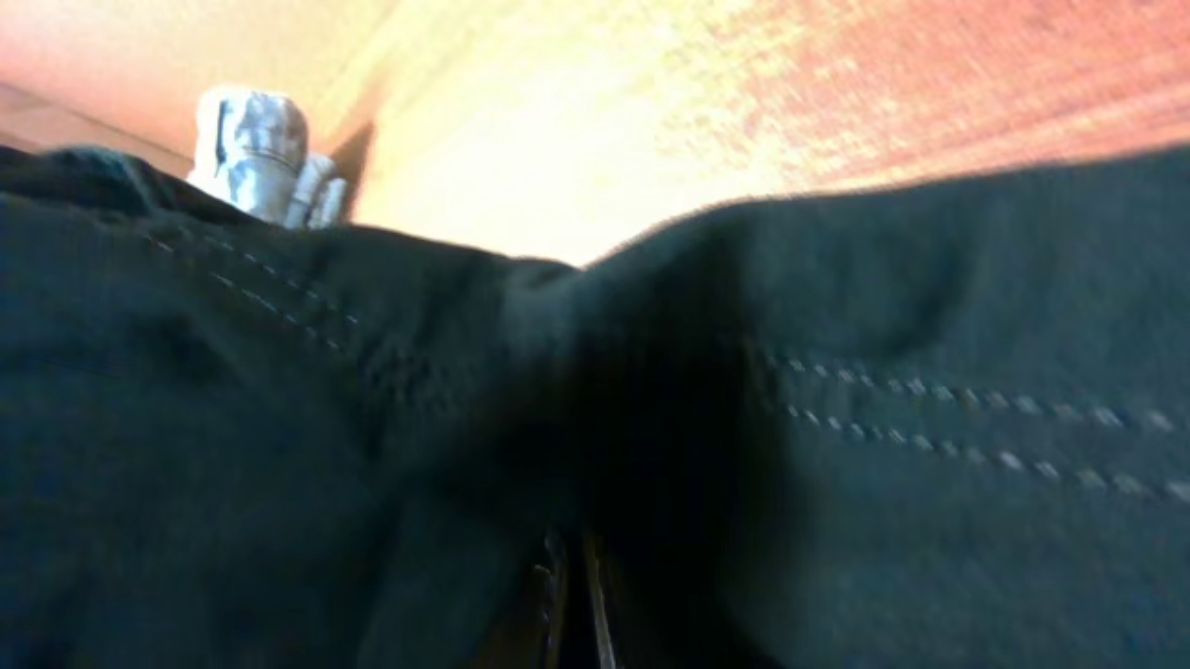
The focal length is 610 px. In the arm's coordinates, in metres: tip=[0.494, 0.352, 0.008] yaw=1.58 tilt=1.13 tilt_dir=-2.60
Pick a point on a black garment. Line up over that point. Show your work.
Black garment: pixel (841, 398)
Going straight down, the gripper lands at: (659, 561)
Gap right in the picture ≈ 0.035 m
Gap up in the picture ≈ 0.022 m
Picture right, in the arm's axes = (cos(yaw), sin(yaw)) = (cos(1.58), sin(1.58)) = (-0.009, 1.000)
Picture up, in the arm's axes = (-sin(yaw), cos(yaw)) = (-1.000, -0.009)
Move = gap right · picture right + gap up · picture up = 0.035 · (-0.009, 1.000) + 0.022 · (-1.000, -0.009) = (-0.022, 0.035) m
Goal = tip + move = (0.494, 0.352) + (-0.022, 0.035) = (0.472, 0.387) m
Length of the move = √((-0.022)² + 0.035²) = 0.041 m
Lined up already (within 0.02 m)? 0.041 ≥ 0.02, so no
